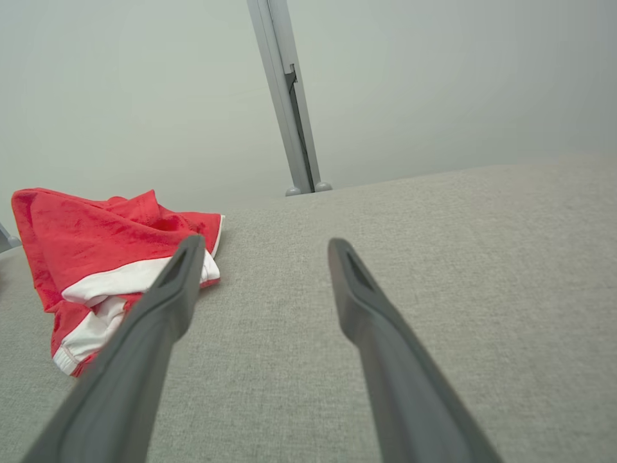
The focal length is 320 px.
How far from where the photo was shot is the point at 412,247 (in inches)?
11.48

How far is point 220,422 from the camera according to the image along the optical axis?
0.189 meters

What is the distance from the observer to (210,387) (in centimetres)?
20.9

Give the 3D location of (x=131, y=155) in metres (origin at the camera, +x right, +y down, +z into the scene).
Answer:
(-0.434, -0.187, 0.722)

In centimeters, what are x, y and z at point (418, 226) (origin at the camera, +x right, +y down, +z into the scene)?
(10.5, -0.5, 31.8)

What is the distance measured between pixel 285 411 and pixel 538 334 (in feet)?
0.533

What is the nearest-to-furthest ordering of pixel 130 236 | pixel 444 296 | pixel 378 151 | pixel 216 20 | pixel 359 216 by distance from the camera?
pixel 444 296, pixel 130 236, pixel 359 216, pixel 216 20, pixel 378 151

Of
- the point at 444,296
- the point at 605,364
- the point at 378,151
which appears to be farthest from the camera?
the point at 378,151

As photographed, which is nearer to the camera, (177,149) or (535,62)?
(535,62)

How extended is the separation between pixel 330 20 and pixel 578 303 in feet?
1.808

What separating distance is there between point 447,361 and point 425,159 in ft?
1.809

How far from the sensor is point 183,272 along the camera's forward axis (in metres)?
0.084

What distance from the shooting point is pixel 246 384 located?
0.677 feet

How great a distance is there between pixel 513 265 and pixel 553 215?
8.7cm

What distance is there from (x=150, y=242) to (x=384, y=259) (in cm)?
21.1

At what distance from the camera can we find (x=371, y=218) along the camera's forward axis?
0.346 meters

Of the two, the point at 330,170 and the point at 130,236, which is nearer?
the point at 130,236

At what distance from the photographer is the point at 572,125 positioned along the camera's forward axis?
0.616 m

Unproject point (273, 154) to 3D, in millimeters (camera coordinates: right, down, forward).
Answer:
(-79, -173, 698)

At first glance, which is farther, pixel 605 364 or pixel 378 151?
pixel 378 151

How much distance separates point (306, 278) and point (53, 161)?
849 millimetres

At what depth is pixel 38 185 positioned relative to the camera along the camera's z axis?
30.99 inches

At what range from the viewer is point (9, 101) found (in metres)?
0.661
